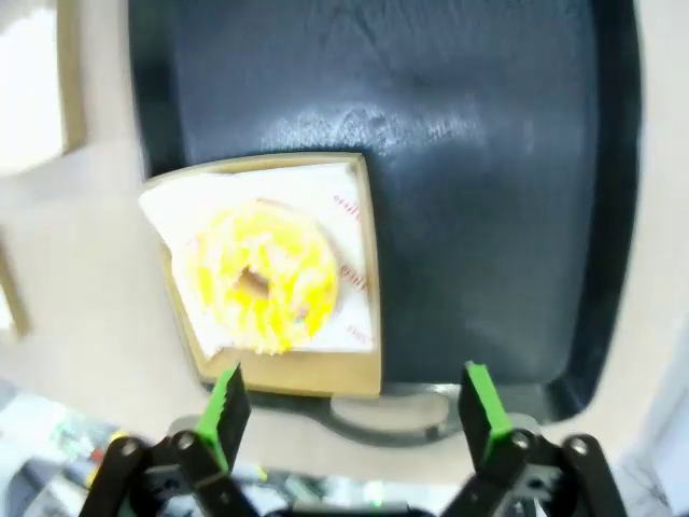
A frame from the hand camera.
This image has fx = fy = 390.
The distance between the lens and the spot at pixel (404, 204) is 21.8 centimetres.
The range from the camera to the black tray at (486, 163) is 20.1 centimetres.
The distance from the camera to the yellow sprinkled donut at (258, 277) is 21.6 centimetres.
